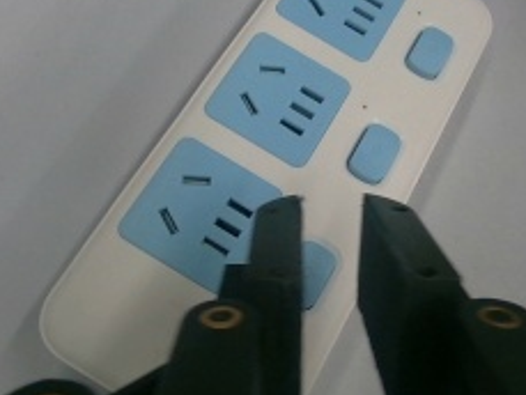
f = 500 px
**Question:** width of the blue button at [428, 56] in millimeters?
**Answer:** 12 mm

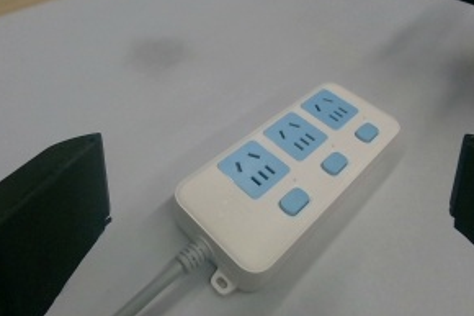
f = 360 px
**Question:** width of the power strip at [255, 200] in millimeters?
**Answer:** 71 mm

